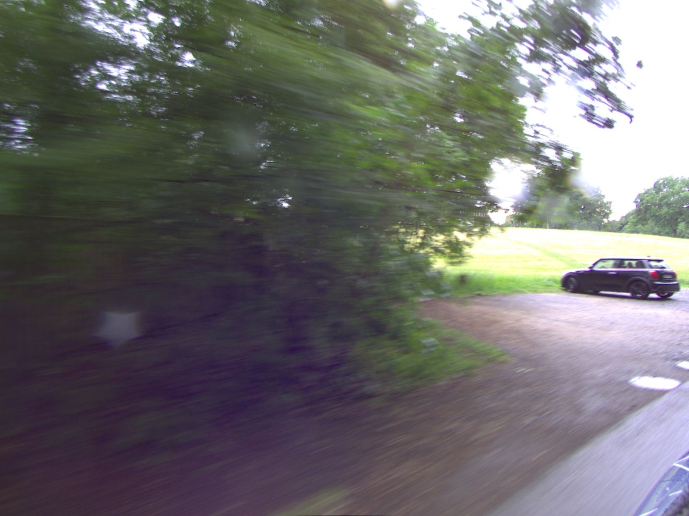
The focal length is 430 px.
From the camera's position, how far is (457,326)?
9152 millimetres

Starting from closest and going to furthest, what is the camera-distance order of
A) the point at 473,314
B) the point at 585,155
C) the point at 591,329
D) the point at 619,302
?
1. the point at 585,155
2. the point at 591,329
3. the point at 473,314
4. the point at 619,302

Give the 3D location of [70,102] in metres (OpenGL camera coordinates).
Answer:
(-1.77, 0.97, -2.75)

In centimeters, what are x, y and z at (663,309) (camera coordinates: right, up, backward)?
(887, -138, -1191)

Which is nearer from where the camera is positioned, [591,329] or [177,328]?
[177,328]

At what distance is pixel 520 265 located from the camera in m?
26.3

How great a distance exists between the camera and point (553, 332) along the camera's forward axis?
28.3ft

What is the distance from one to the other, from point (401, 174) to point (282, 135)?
12.9 feet

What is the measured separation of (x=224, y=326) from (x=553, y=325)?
7.06 metres

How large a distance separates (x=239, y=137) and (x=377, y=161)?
3777mm

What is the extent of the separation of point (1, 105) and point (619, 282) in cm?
1724

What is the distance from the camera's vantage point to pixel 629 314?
35.8 feet

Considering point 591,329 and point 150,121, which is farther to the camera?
point 591,329

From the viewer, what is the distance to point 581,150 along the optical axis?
5.45 m

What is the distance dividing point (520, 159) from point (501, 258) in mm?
26383

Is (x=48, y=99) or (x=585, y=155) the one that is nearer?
(x=48, y=99)

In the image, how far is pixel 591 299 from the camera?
45.1 feet

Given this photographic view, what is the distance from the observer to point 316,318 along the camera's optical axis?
7.50 metres

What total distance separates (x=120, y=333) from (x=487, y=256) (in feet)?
91.6

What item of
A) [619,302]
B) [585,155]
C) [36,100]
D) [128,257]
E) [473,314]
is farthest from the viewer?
[619,302]

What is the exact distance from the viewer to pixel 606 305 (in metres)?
12.6

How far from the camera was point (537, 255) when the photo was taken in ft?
109

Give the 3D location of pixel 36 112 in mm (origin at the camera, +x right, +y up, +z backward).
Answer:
(-2036, 929, -2816)
